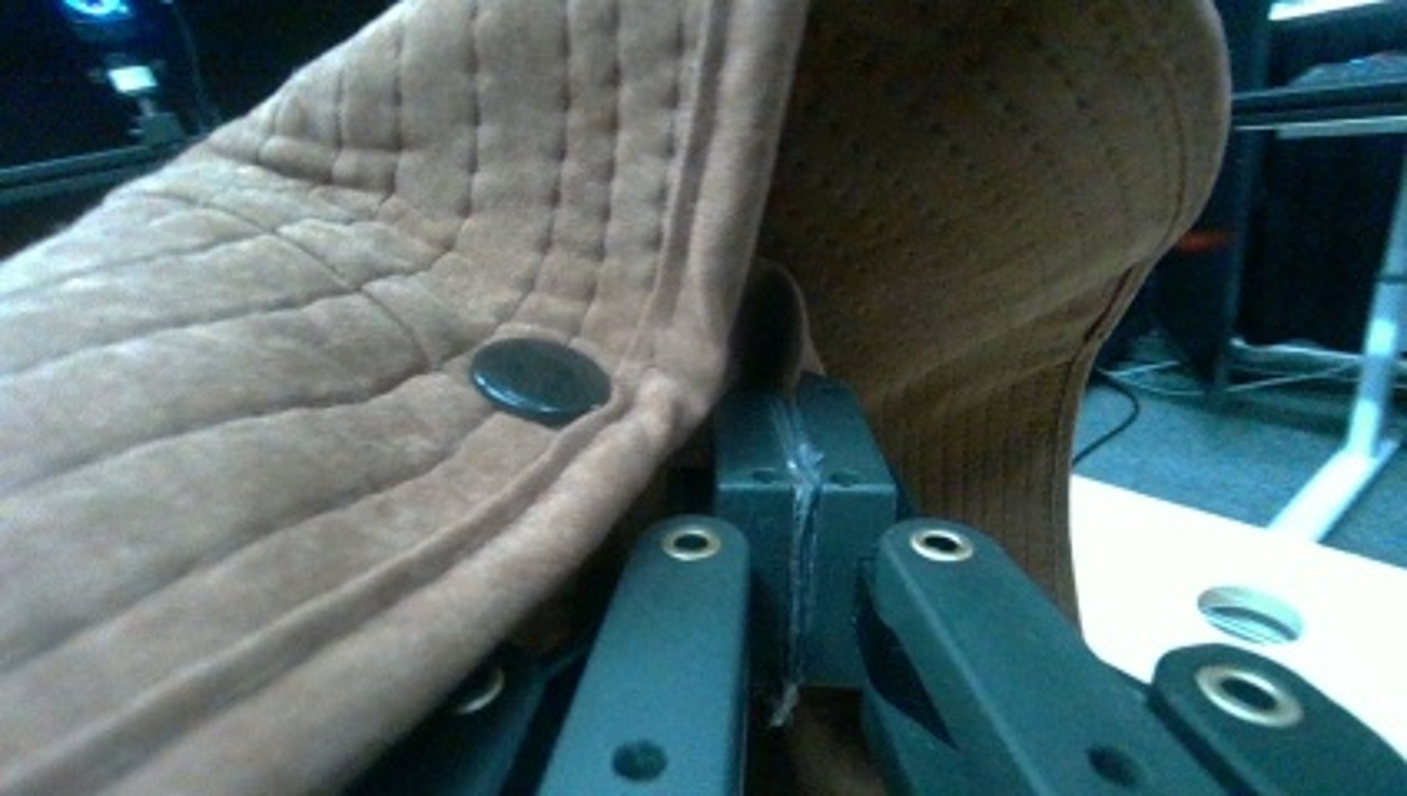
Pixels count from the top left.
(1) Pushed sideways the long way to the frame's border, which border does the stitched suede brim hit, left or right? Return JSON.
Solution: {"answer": "right"}
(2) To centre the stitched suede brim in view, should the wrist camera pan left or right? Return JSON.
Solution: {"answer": "left"}
